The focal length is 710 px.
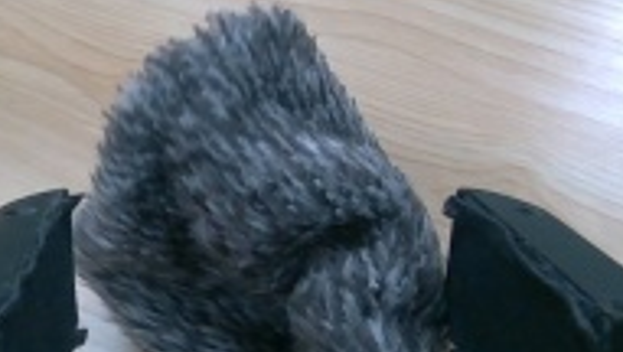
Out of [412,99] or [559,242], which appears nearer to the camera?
[559,242]

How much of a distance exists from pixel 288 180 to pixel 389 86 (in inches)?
5.40

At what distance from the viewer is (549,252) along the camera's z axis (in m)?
0.085

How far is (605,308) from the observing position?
0.244ft

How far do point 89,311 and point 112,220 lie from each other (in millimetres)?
75

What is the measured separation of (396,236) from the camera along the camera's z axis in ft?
0.328

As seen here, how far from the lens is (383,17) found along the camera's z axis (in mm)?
247

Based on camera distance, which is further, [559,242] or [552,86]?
[552,86]

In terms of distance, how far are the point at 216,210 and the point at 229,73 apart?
0.022 m

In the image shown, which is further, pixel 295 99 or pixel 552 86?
pixel 552 86

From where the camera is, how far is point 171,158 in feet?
0.342

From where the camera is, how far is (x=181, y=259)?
113 millimetres

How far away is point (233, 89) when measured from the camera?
0.347 feet

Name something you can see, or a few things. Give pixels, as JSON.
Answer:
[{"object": "sock", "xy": [282, 298]}]

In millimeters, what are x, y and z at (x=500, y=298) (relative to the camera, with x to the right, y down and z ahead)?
(23, 15, 90)

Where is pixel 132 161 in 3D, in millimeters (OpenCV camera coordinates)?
(-28, -2, 109)

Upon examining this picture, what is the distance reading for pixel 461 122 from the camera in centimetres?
21.8

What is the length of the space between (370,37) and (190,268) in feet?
0.480
